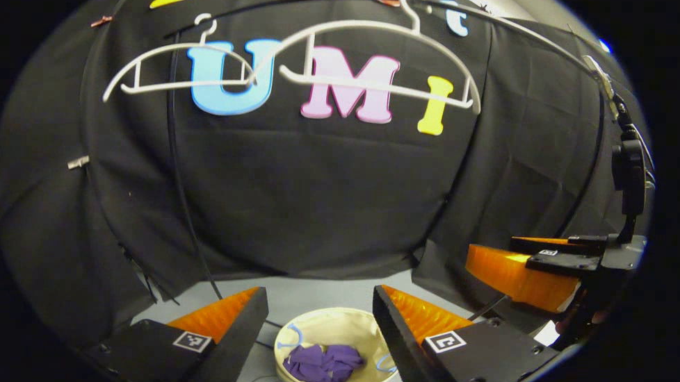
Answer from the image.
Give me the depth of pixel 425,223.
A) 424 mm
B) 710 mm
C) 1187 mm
C
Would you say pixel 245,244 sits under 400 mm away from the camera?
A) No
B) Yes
A
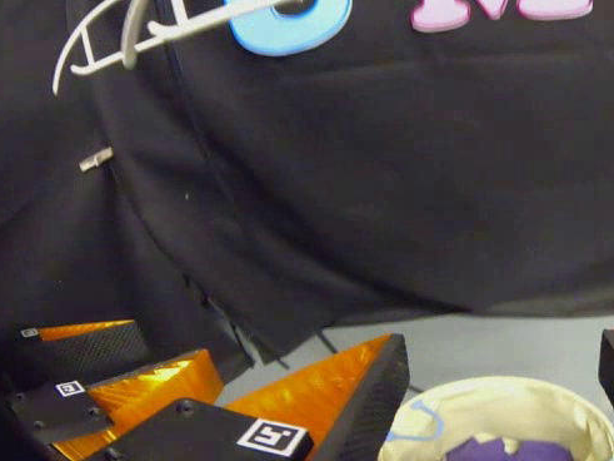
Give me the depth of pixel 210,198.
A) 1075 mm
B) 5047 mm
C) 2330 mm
A
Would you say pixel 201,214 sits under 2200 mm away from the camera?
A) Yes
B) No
A
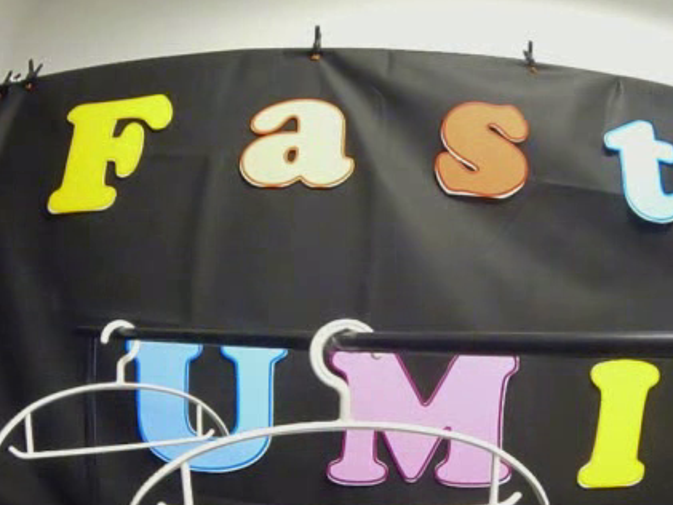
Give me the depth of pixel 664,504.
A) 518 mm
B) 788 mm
B
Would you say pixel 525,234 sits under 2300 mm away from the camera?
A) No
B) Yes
B
